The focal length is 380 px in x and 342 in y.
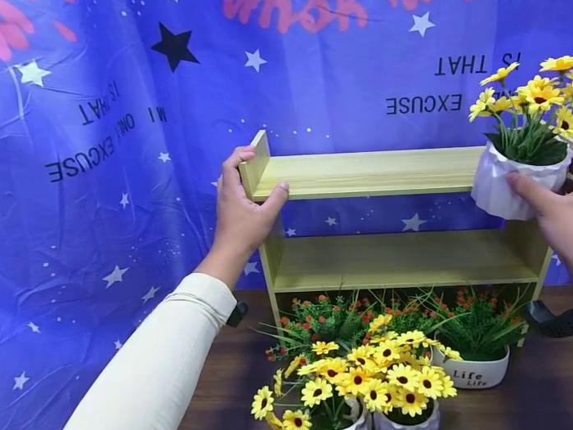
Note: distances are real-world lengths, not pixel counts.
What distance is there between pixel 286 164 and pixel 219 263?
21.5 centimetres

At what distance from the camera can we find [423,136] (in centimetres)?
59.0

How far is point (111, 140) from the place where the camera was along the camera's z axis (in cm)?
57.8

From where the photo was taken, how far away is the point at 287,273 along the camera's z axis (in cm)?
61.2

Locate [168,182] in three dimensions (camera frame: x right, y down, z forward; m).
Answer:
(-0.211, -0.066, 0.735)

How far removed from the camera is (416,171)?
1.578 ft

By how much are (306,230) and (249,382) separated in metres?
0.306

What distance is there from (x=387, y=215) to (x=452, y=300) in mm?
202

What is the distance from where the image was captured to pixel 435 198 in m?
0.649

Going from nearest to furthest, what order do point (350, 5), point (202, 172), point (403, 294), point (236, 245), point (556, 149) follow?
point (556, 149), point (236, 245), point (350, 5), point (403, 294), point (202, 172)

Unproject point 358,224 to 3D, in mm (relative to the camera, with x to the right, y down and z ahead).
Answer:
(134, 20, 698)

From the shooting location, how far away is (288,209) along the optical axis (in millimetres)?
680

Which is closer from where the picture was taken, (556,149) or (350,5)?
(556,149)

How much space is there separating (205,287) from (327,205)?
0.339 meters

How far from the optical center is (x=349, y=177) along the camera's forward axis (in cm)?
50.6

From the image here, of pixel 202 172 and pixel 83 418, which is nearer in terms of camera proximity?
pixel 83 418

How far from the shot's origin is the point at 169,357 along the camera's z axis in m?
0.326

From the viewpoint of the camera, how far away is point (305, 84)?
561 millimetres

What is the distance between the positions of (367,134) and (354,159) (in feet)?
0.270

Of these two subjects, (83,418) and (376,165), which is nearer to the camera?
(83,418)

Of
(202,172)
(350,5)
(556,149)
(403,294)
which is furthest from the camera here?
(202,172)

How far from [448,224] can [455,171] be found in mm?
243

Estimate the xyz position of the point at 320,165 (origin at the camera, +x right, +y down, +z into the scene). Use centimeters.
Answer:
(4.9, -8.0, 55.2)
